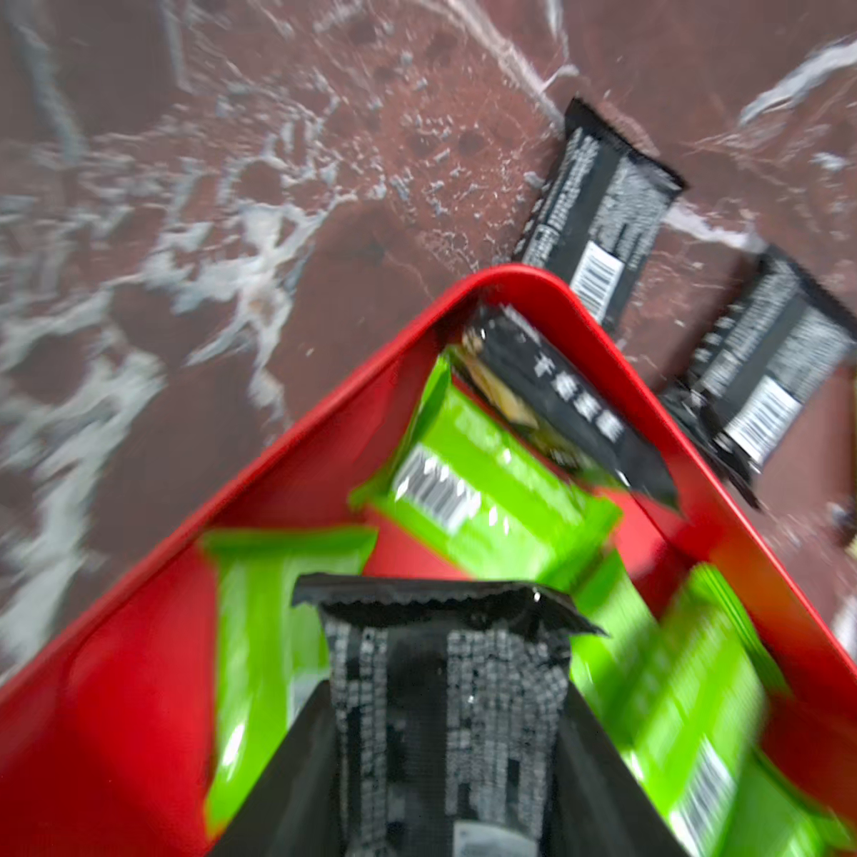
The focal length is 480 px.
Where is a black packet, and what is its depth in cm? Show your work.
Position in the image: (608, 198)
Edges: (543, 190), (652, 245)
Span in the image = sqrt((652 - 543)^2 + (245 - 190)^2) = 122 px
Actual span ≈ 4.4 cm
Depth = focal length * actual span / span in the image = 480 * 4.4 / 122 = 17.3 cm
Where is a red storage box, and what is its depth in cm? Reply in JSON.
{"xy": [74, 769], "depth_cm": 14.0}
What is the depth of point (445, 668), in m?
0.076
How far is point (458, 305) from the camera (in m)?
0.127
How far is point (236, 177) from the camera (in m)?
0.165
